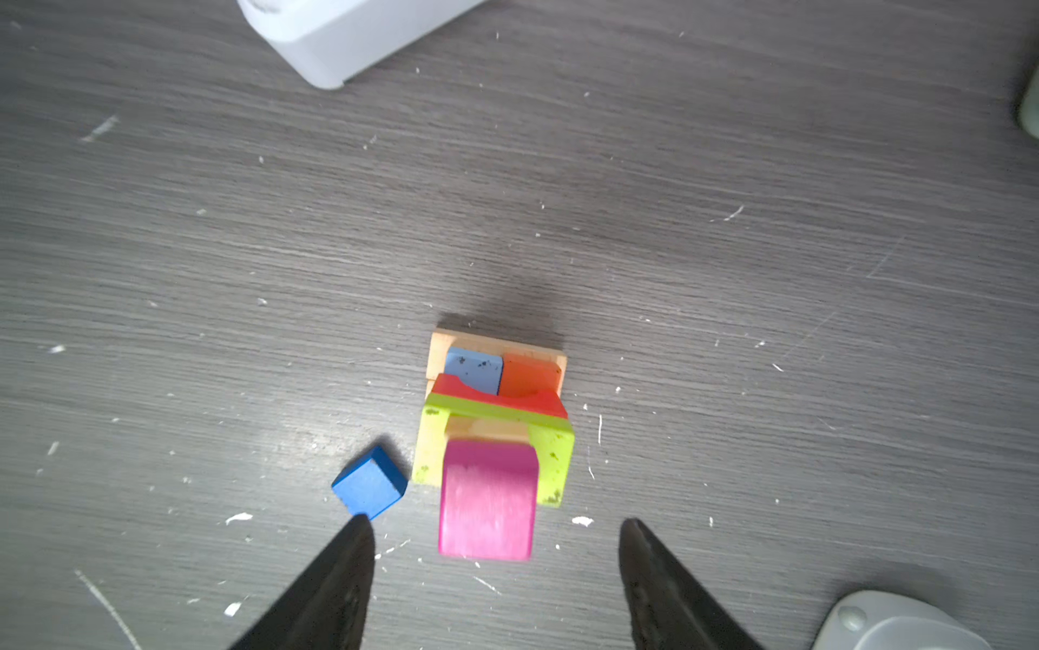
Input: Judging by the image, how wide do you think the magenta cube at (488,491) is?
[1] 10.5 cm [2] 2.9 cm [3] 5.5 cm
Output: 2
Input: How far away does the dark blue cube at (369,486) sit from the point where this was shot?
[1] 4.9 cm [2] 10.0 cm [3] 20.4 cm [4] 2.4 cm
Output: 3
Input: Estimate how far from the lens the magenta cube at (488,491) is.
[1] 5.2 cm [2] 2.4 cm [3] 1.1 cm [4] 11.1 cm
Output: 4
